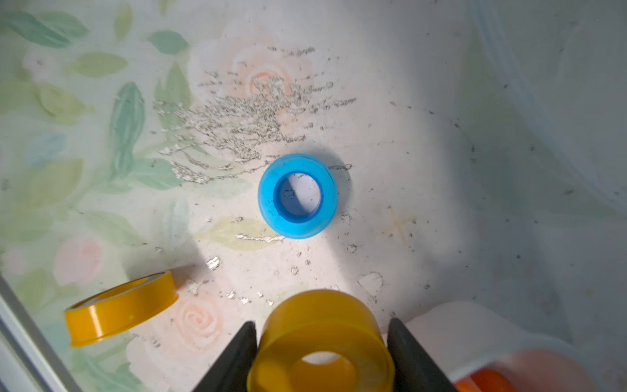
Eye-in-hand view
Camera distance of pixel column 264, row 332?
about 3.1 in

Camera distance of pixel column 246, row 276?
about 6.8 in

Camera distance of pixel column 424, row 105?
about 6.5 in

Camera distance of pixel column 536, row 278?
about 7.1 in

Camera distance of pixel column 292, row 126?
about 6.4 in

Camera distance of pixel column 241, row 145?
about 6.4 in

